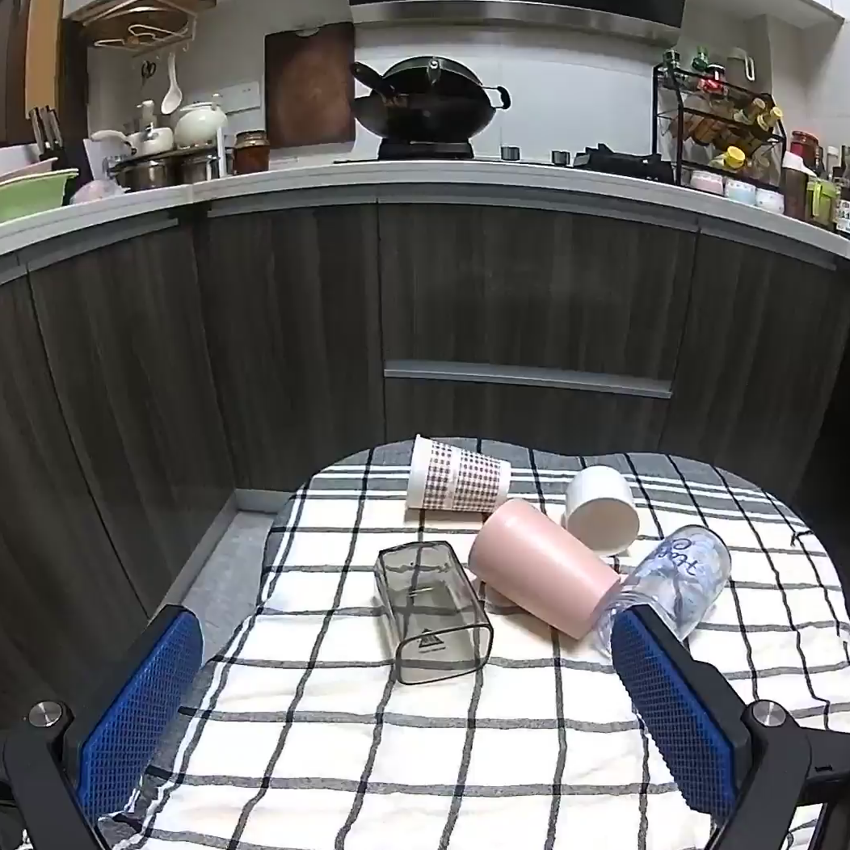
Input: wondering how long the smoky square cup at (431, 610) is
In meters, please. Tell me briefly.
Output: Roughly 0.105 metres.
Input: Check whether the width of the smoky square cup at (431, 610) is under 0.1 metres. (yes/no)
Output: Yes.
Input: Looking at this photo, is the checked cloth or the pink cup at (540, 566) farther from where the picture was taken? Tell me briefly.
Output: My answer is the pink cup.
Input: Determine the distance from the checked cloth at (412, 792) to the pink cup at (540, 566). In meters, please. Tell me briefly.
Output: approx 0.181 metres
